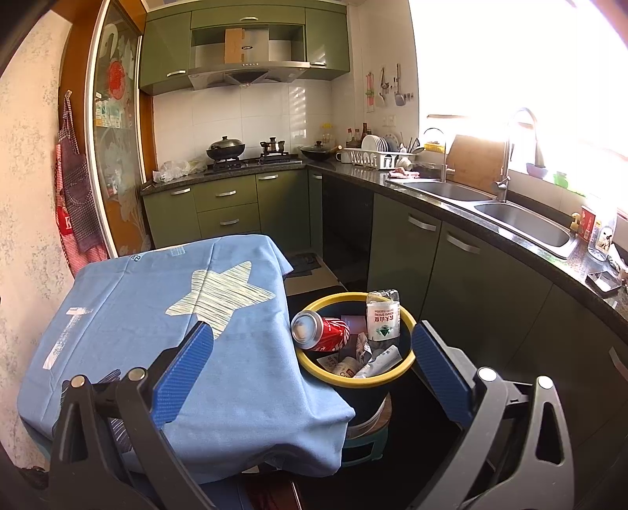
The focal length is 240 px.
The camera sees point (251, 335) at a depth of 0.353m.
The camera is separated from point (229, 264) by 0.537m.
Checking point (262, 390) against point (400, 179), the farther from the camera turns out to be point (400, 179).
